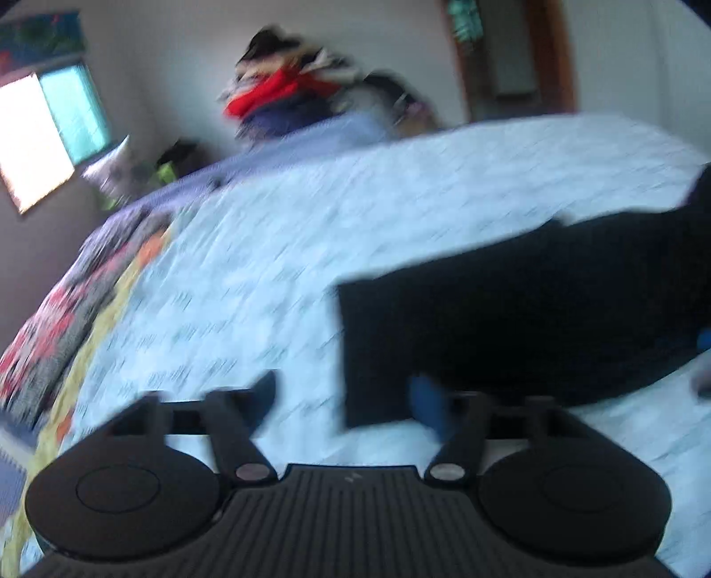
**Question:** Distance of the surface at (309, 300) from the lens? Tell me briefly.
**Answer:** Depth: 39.2 cm.

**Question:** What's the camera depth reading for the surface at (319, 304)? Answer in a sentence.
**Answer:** Its depth is about 38.1 cm.

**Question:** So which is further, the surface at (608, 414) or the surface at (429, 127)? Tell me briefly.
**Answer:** Looks like the surface at (429, 127).

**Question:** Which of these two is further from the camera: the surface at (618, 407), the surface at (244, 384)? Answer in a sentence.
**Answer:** The surface at (244, 384) lies farther out.

